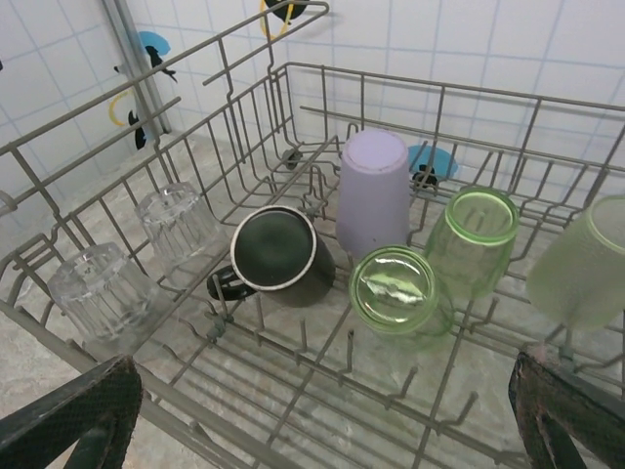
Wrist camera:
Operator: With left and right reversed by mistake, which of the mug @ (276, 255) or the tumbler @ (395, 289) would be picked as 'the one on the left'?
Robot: The tumbler
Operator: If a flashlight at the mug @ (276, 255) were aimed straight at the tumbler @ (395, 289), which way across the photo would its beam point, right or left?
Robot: Right
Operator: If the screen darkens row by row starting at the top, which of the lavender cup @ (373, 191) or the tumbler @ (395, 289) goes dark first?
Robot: The lavender cup
